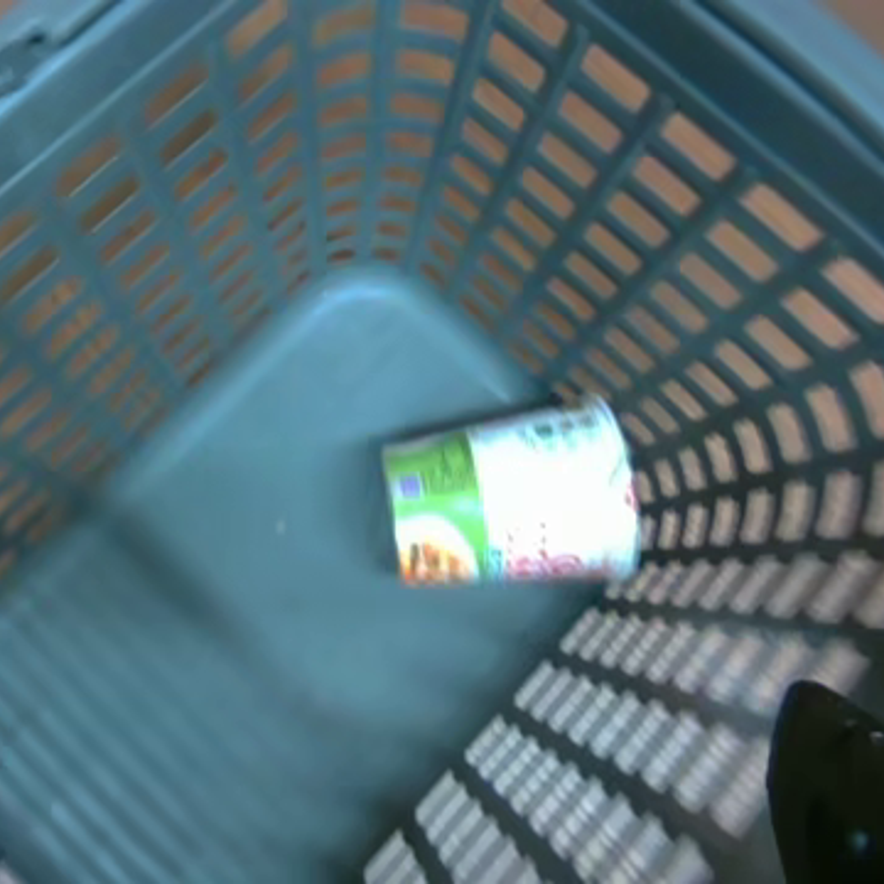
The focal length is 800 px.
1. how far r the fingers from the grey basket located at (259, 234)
11.4 in
